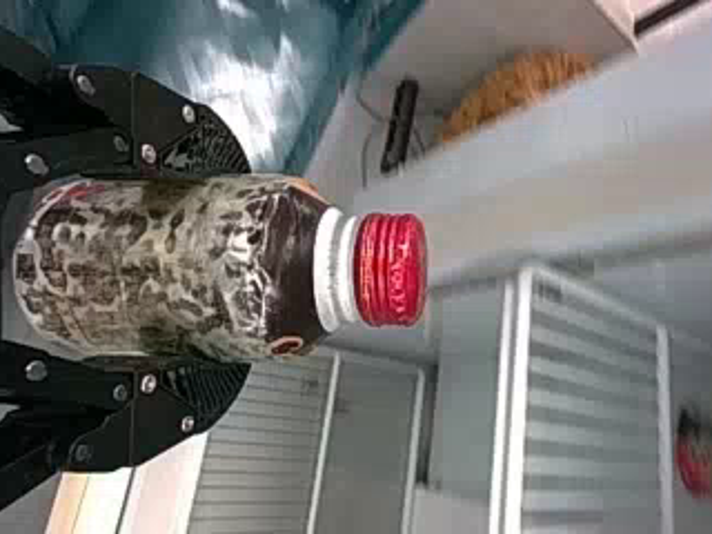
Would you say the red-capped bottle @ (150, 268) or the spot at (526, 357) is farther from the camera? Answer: the spot at (526, 357)
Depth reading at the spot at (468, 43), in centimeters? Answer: roughly 108.1 cm
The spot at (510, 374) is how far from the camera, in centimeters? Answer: roughly 23.5 cm
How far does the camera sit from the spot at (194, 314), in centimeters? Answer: roughly 15.3 cm
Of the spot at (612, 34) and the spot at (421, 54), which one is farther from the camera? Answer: the spot at (421, 54)
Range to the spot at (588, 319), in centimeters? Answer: roughly 28.5 cm
